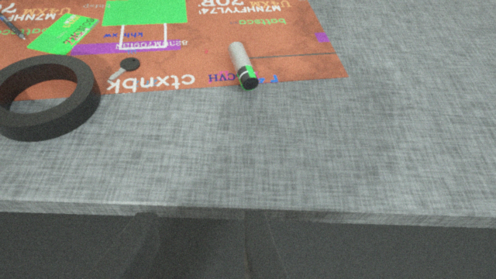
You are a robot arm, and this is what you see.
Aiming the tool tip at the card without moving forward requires 228 mm to the left and 43 mm up.
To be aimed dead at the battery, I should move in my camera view up.
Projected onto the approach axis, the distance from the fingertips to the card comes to 360 mm.
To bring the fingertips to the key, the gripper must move 130 mm to the left, 7 mm up and 305 mm forward.
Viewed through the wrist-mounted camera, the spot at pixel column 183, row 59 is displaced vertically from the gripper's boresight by 14 mm up.
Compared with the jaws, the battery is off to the right.
